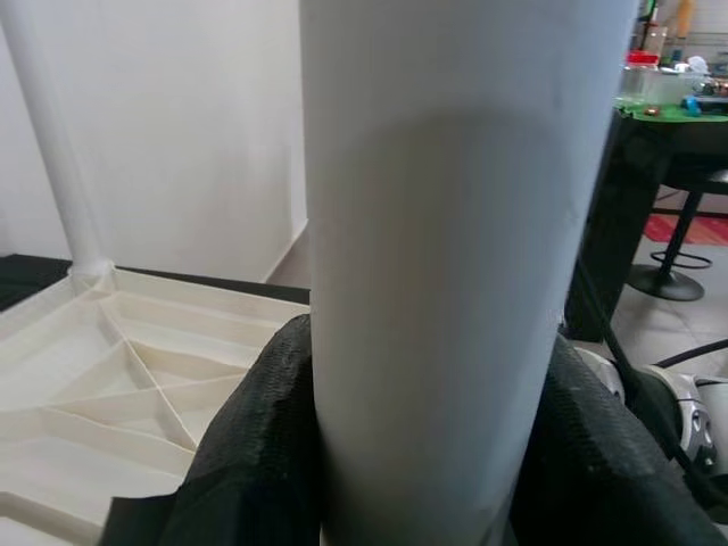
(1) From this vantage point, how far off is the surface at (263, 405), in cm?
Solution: 6.2 cm
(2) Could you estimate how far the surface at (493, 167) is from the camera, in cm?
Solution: 5.3 cm
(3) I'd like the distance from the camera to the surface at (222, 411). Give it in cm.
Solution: 6.5 cm
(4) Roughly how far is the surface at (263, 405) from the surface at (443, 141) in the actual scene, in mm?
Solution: 41 mm
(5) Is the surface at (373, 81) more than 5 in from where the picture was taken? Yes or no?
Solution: no
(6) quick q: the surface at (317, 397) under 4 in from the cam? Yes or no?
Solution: yes
